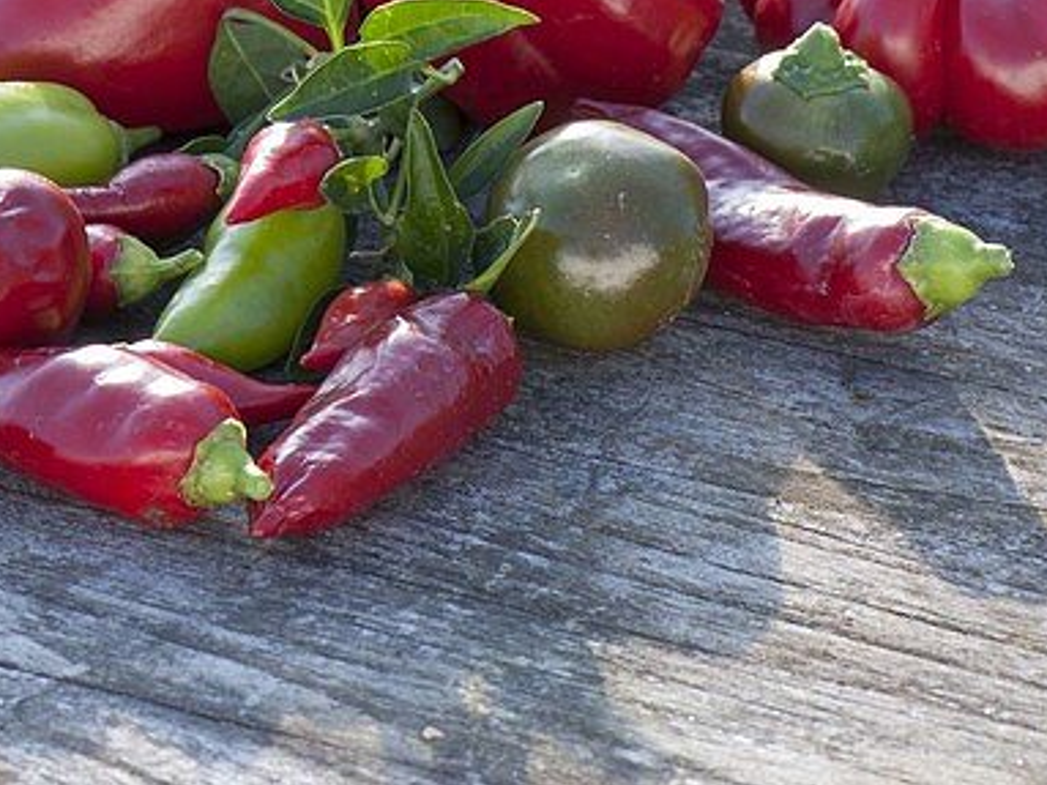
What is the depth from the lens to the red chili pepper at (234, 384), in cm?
84.4
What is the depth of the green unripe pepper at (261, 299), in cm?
85.6
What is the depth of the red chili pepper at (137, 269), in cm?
86.2
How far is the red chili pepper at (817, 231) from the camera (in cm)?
86.6
